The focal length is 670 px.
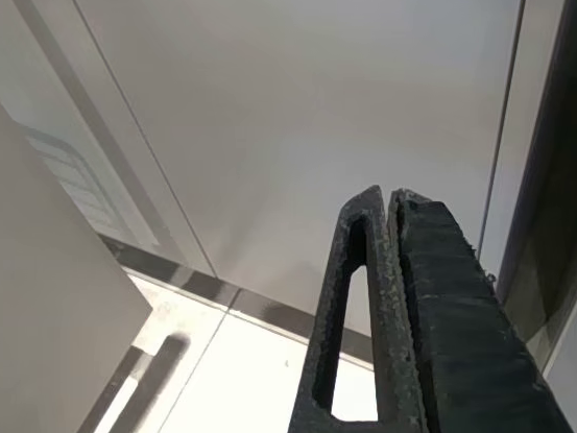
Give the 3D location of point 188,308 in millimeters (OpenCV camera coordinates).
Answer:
(-136, 125, 905)

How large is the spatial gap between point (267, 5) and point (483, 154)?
0.16m

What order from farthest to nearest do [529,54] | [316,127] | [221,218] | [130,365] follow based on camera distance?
[130,365] > [221,218] > [316,127] > [529,54]

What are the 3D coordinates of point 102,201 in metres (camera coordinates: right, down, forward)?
(-0.212, -0.016, 0.775)

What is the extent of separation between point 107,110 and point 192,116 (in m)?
0.10

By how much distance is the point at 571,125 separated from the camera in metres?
0.38

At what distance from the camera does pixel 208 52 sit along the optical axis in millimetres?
455

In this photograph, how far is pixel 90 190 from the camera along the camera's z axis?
0.76 metres

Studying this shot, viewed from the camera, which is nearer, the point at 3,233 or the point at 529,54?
the point at 529,54

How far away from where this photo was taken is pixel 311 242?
625mm

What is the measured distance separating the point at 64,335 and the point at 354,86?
0.45 metres

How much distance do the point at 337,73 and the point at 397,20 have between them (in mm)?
66

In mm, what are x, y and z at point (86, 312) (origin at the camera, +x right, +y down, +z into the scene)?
(-219, 105, 730)

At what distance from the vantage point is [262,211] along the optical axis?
2.023 ft

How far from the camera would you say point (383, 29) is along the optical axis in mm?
366

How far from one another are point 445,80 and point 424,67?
0.047 feet

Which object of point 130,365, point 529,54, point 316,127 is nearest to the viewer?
point 529,54

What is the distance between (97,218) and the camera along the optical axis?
2.733 feet

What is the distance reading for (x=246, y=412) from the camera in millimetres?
824

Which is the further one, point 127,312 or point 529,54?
point 127,312

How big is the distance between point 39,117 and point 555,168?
485 millimetres

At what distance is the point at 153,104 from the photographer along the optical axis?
546 millimetres
